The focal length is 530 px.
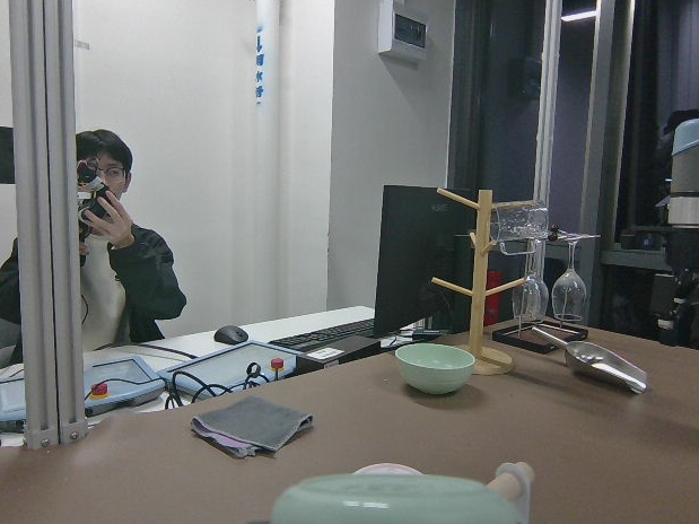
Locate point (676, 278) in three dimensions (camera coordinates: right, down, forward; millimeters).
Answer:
(447, 22, 718)

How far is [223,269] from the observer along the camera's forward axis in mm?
2905

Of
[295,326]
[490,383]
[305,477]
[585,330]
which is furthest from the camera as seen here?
[295,326]

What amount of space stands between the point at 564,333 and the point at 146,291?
105.0 centimetres

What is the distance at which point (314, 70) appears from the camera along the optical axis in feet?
8.273

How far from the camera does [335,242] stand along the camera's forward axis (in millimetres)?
2614

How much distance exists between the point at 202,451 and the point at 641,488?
0.525 metres

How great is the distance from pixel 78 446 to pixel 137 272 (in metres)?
0.742

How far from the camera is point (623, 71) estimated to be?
8.113 feet

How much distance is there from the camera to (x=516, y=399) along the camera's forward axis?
86.3cm

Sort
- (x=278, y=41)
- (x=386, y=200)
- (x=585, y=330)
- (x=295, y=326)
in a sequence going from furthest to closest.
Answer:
(x=278, y=41)
(x=295, y=326)
(x=585, y=330)
(x=386, y=200)

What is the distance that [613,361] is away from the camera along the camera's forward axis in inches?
38.39

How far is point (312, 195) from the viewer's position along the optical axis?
2617 mm

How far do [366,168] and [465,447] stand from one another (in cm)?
211.9

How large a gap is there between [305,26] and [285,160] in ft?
2.138

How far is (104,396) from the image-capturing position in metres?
0.985

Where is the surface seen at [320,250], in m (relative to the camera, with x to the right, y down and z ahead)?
(-0.147, -0.059, 2.618)

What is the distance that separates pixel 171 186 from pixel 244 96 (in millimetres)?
617

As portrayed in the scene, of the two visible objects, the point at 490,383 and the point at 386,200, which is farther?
the point at 386,200

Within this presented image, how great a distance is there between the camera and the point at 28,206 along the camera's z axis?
607mm

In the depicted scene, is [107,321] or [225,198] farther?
[225,198]

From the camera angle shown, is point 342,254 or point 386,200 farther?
point 342,254

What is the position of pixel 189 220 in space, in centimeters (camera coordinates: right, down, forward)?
(-83.4, -21.4, 272.6)
